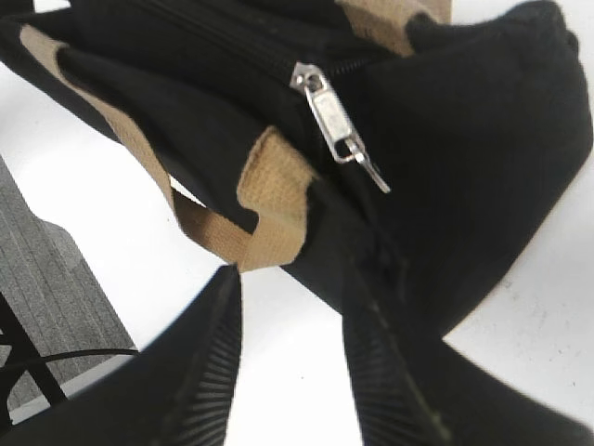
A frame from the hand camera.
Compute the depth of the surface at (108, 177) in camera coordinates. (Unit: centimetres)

42.8 centimetres

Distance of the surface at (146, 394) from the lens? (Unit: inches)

2.6 inches

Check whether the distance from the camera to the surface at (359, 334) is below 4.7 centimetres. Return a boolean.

False

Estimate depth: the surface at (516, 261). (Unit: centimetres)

26.8 centimetres

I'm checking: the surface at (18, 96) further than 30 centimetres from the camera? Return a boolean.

True

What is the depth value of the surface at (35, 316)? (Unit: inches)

55.9 inches

